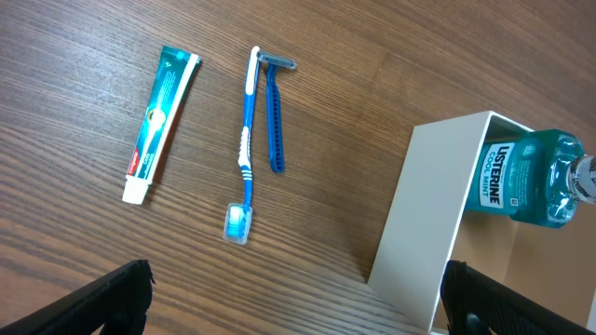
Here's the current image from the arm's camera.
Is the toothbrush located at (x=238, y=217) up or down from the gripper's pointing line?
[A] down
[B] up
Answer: A
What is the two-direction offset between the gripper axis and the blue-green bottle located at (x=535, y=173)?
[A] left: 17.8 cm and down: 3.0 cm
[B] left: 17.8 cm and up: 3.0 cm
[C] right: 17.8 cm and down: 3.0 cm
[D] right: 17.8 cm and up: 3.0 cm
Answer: C
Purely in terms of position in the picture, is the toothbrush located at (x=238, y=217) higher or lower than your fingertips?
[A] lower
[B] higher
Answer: B
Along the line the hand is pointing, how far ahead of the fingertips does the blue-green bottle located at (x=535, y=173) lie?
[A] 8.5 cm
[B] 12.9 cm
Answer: B
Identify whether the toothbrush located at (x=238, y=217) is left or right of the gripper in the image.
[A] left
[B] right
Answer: A
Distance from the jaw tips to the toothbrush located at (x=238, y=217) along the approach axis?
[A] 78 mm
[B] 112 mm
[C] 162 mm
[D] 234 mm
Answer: C
